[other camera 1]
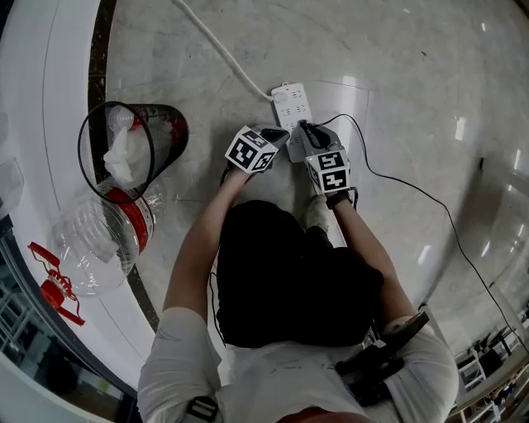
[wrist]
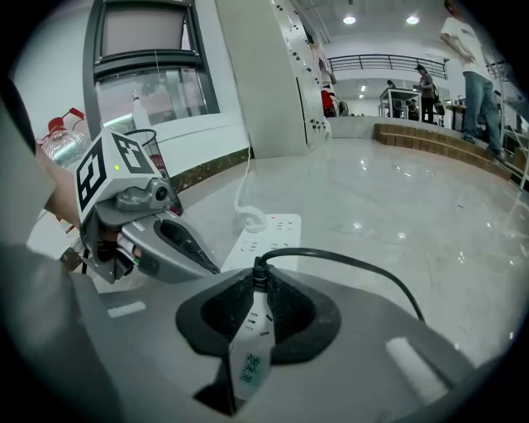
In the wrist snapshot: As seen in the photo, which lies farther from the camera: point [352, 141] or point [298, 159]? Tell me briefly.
Point [352, 141] is further.
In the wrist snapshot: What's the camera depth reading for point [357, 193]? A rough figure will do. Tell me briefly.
26 cm.
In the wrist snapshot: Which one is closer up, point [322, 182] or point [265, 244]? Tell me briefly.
It's point [265, 244].
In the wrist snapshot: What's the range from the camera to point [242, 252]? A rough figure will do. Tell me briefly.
Around 18 cm.
